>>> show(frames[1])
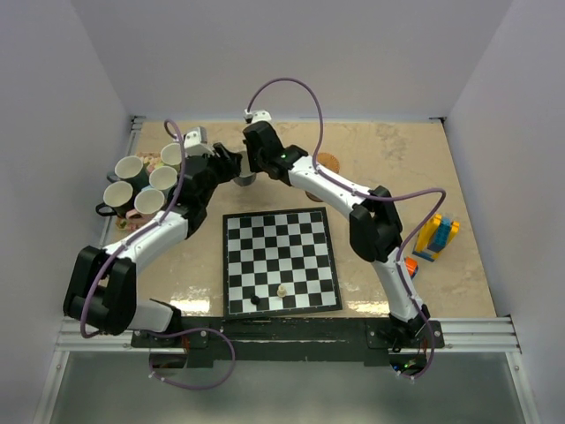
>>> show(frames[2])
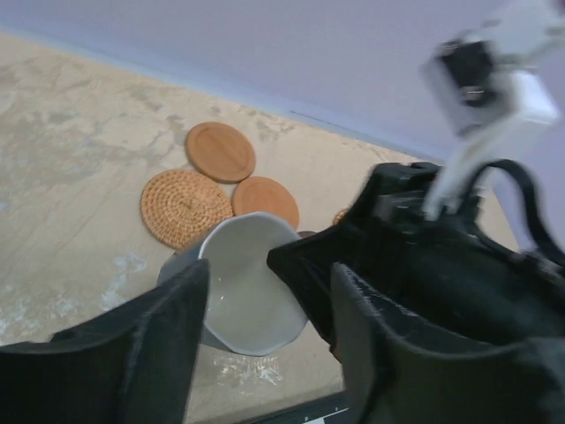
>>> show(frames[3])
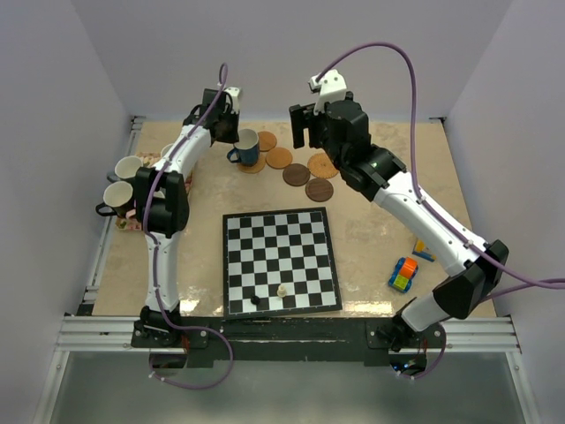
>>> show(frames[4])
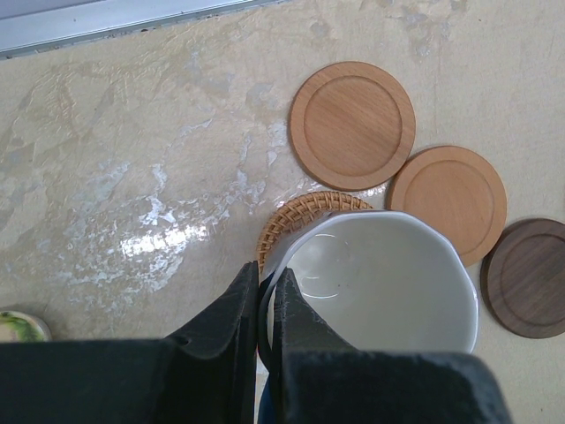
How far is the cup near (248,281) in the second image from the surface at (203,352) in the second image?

approx 11.9 centimetres

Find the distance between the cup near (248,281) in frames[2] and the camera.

That's 24.1 centimetres.

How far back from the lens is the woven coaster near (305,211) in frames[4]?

Close to 24.0 centimetres.

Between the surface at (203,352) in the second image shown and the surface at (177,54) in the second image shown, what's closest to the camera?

the surface at (203,352) in the second image shown

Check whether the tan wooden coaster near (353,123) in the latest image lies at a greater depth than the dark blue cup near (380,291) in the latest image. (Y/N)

Y

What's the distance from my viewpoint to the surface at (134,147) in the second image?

About 37.6 centimetres from the camera.

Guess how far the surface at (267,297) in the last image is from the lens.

10.7 centimetres, roughly.

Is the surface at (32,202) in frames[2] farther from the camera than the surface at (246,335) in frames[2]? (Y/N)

Y

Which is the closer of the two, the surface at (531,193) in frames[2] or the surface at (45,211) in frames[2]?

Going with the surface at (531,193) in frames[2].

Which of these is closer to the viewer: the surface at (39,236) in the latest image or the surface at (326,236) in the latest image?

The surface at (326,236) in the latest image is closer to the camera.

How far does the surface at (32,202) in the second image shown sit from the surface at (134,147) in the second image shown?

Roughly 11.3 centimetres.

